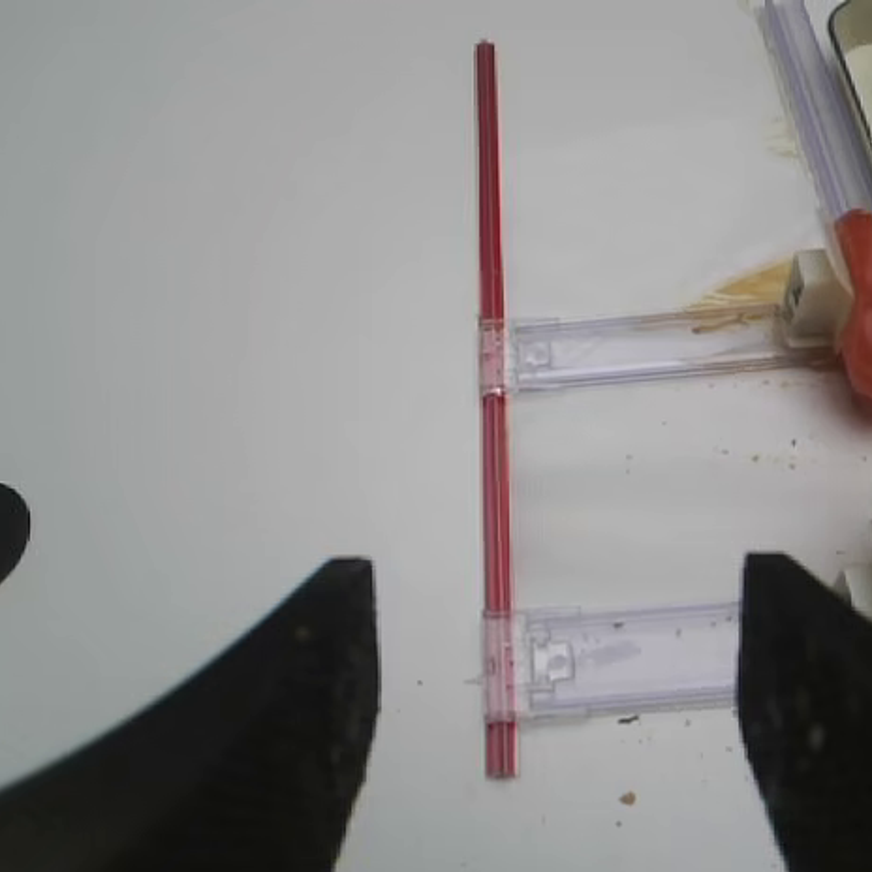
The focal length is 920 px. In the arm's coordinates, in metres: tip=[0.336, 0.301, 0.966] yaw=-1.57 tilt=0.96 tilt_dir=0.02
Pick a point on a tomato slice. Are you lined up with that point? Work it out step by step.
Tomato slice: pixel (865, 339)
Where the gripper would land if lowered straight down: (576, 860)
Gap right in the image: about 0.115 m
Gap up in the image: about 0.170 m
Image right, in the arm's axes = (cos(yaw), sin(yaw)) = (cos(-1.57), sin(-1.57)) = (0.001, -1.000)
Image up, in the arm's axes = (-sin(yaw), cos(yaw)) = (1.000, 0.001)
Move = gap right * image right + gap up * image up = 0.115 * (0.001, -1.000) + 0.170 * (1.000, 0.001) = (0.170, -0.115) m
New position = tip + move = (0.336, 0.301) + (0.170, -0.115) = (0.506, 0.186) m
Distance to move = sqrt(0.170^2 + (-0.115)^2) = 0.205 m
Lined up (within 0.02 m)? 0.205 >= 0.02, so no
